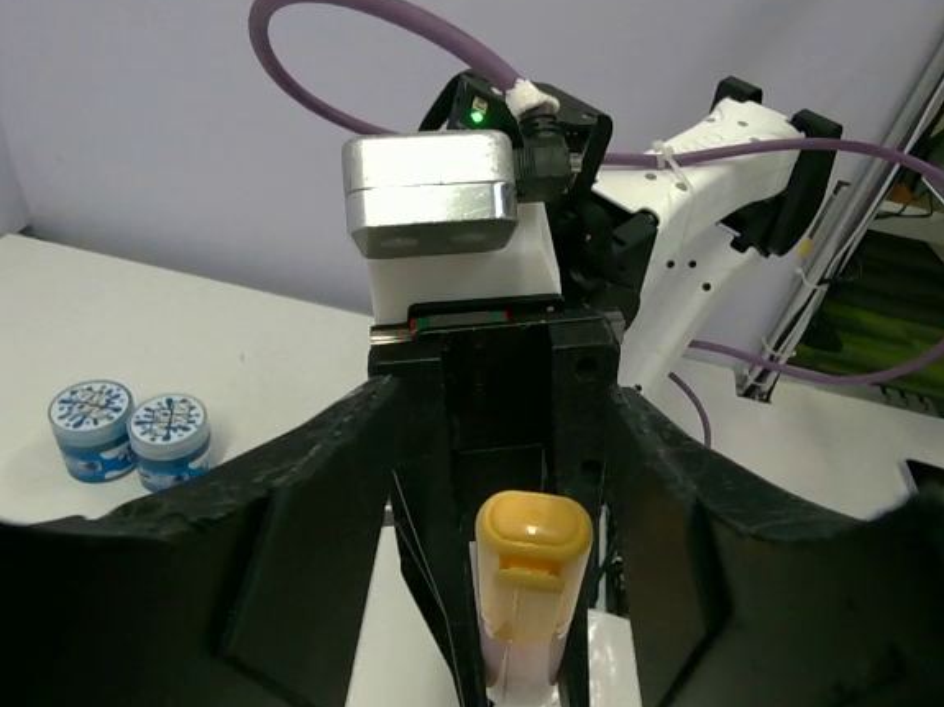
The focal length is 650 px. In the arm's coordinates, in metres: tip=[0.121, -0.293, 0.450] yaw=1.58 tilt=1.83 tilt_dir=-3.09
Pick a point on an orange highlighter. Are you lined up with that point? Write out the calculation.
Orange highlighter: pixel (531, 535)
Where the gripper would land if lowered vertically: (461, 562)
Error right in the picture ≈ 0.009 m
Error up in the picture ≈ -0.035 m, after correcting for the viewing angle (in raw pixels, the point is above the landing spot)
Picture right, in the arm's axes = (cos(yaw), sin(yaw)) = (cos(1.58), sin(1.58)) = (-0.009, 1.000)
Picture up, in the arm's axes = (-sin(yaw), cos(yaw)) = (-1.000, -0.009)
Move = error right * picture right + error up * picture up = 0.009 * (-0.009, 1.000) + (-0.035) * (-1.000, -0.009) = (0.035, 0.009) m
New position = tip + move = (0.121, -0.293) + (0.035, 0.009) = (0.156, -0.284) m
Length of the move = sqrt(0.035^2 + 0.009^2) = 0.036 m
Lined up (within 0.02 m)? 0.036 >= 0.02, so no
